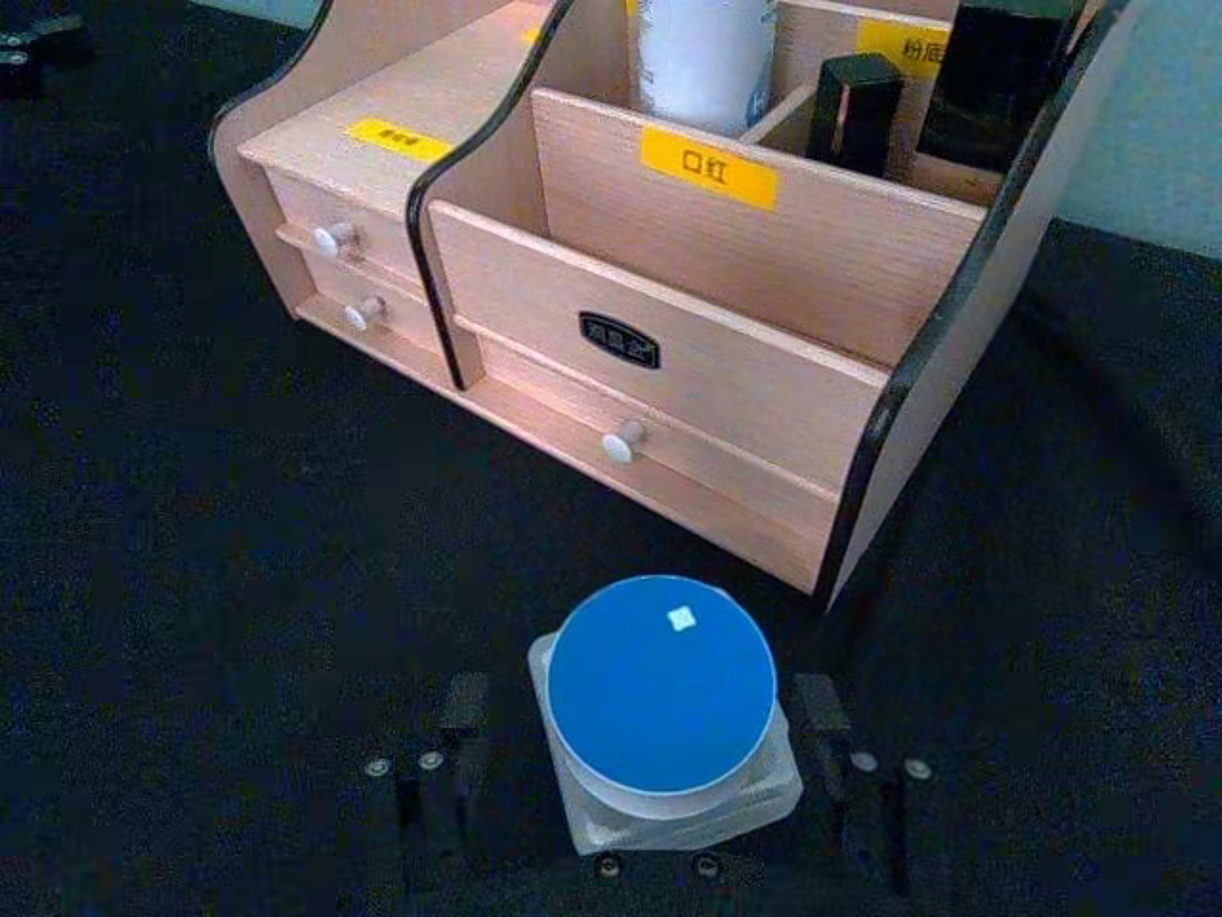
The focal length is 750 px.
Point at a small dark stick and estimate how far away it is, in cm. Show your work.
Position in the image: (854, 104)
Opposite edges: (814, 103), (893, 118)
Apparent size = sqrt((893 - 814)^2 + (118 - 103)^2) = 80 px
Real size ≈ 2.4 cm
Depth = focal length * real size / apparent size = 750 * 2.4 / 80 = 22.5 cm
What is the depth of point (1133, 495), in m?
0.260
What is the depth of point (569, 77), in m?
0.278
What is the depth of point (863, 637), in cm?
23.5
